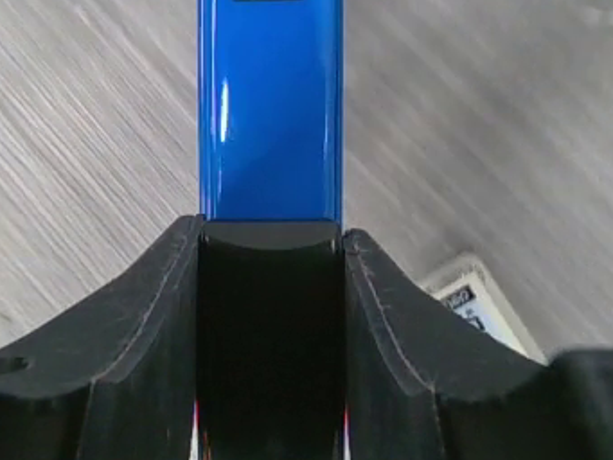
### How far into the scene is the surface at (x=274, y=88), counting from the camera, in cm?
12.7 cm.

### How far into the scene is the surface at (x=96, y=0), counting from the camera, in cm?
29.5 cm.

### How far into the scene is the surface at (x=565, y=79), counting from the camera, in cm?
26.8 cm.

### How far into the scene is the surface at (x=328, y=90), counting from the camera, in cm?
12.8 cm.

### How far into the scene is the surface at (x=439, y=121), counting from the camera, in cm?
27.6 cm.

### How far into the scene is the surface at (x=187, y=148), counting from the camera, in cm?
29.3 cm.

